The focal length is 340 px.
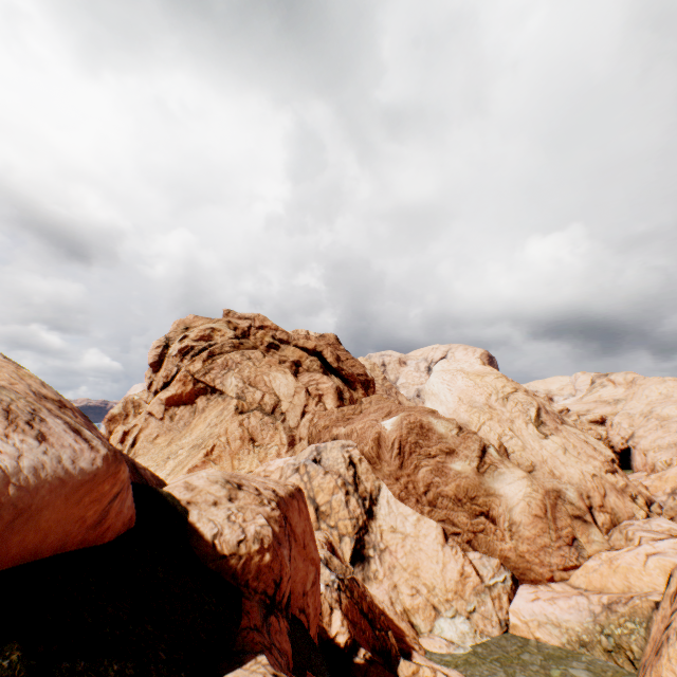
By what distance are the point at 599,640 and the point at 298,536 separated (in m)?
20.7

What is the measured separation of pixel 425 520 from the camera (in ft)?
85.5

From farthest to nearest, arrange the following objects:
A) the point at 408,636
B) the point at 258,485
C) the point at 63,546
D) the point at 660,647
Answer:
the point at 408,636 → the point at 660,647 → the point at 258,485 → the point at 63,546

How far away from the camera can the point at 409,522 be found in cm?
2612

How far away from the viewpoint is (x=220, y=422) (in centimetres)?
3500

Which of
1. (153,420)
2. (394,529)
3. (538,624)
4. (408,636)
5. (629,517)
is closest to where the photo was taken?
(408,636)

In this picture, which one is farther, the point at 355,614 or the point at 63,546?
the point at 355,614

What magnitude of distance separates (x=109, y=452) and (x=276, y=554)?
405cm

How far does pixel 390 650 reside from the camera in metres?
16.1

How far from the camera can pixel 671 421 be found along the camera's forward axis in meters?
51.9

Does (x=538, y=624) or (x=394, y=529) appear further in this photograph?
(x=394, y=529)

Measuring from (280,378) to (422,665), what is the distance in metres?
29.2

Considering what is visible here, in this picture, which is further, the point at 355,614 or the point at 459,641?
the point at 459,641

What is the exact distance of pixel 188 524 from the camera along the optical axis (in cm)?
645

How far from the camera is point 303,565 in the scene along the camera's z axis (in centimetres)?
908

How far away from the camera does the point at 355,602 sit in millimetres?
15984

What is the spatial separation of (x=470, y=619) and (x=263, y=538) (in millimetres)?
21665

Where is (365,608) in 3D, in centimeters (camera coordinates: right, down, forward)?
(130, 1304, 1633)

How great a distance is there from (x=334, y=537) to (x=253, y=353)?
2393 cm

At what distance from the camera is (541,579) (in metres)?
23.8

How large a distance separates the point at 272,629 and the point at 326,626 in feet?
34.3

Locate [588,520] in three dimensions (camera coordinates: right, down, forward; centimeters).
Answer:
(1916, 1397, 2592)

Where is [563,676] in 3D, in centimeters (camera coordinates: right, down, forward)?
(1102, 1657, 1659)
